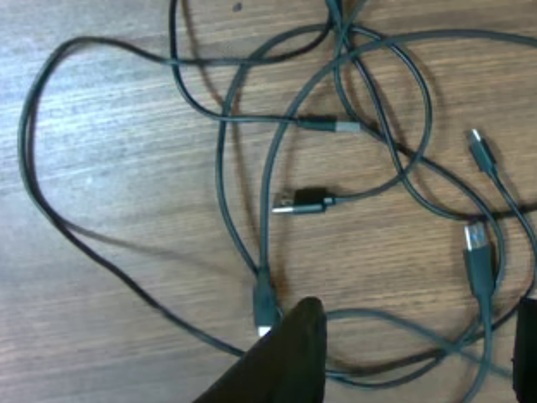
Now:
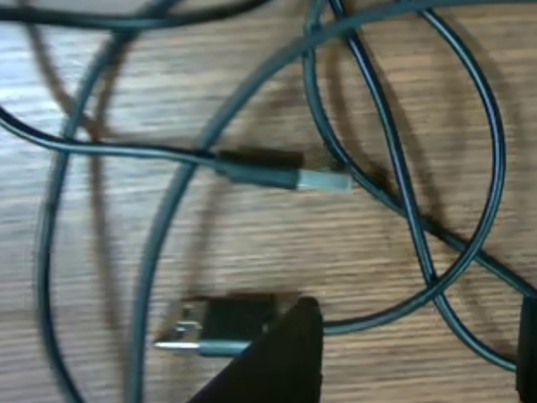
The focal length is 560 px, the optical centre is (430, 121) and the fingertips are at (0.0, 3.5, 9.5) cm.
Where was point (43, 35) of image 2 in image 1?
[206, 68]
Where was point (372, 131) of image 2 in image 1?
[368, 104]
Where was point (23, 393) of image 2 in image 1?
[205, 244]
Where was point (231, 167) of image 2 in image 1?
[305, 123]
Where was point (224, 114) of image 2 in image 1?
[298, 99]
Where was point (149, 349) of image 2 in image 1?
[270, 214]
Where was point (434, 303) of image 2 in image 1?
[403, 183]
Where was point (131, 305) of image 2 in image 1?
[258, 197]
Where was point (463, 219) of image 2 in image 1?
[415, 144]
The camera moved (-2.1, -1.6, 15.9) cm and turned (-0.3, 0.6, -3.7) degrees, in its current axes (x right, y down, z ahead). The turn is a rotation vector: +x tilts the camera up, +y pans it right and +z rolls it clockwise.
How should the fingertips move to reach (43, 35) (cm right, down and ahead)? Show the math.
In image 1: (206, 68)
Lens distortion: small
Without the rotation = (206, 68) rotated by (0.3, -0.6, 3.7) degrees = (203, 50)
Shift in x = 203 − 43 = 160 px
Pixels from centre = 203 − 430 = -227 px
Depth = (focal length × move right − pixels from centre × move ahead) / shift = (560 × (-2.1) − (-227) × 15.9) / 160 = (-1176 − (-3609.3)) / 160 = 2433.3 / 160 = 15.2 cm
Right of the camera = (x − centre x) × depth / focal length = (43 − 430) × 15.2 / 560 = -10.5 cm
Down from the camera = (y − centre y) × depth / focal length = (35 − 121) × 15.2 / 560 = -2.3 cm
From the fingertips = (right, down, depth) − fingertips = (-10.5, -2.3, 15.2) − (0.0, 3.5, 9.5) = (-10.5, -5.8, 5.7) cm
If I closed now, would that point be between the fingertips? no
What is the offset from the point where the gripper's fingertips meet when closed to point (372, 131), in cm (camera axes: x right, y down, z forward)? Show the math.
In image 1: (368, 104)
Lens distortion: small
Without the rotation = (368, 104) rotated by (0.3, -0.6, 3.7) degrees = (363, 97)
Shift in y = 97 − 131 = -34 px
Pixels from centre = 97 − 121 = -24 px
Depth = (focal length × move down − pixels from centre × move ahead) / shift = (560 × (-1.6) − (-24) × 15.9) / (-34) = (-896 − (-381.6)) / (-34) = -514.4 / (-34) = 15.1 cm
Right of the camera = (x − centre x) × depth / focal length = (372 − 430) × 15.1 / 560 = -1.6 cm
Down from the camera = (y − centre y) × depth / focal length = (131 − 121) × 15.1 / 560 = 0.3 cm
From the fingertips = (right, down, depth) − fingertips = (-1.6, 0.3, 15.1) − (0.0, 3.5, 9.5) = (-1.6, -3.2, 5.6) cm
If I closed now, would that point be between the fingertips? no
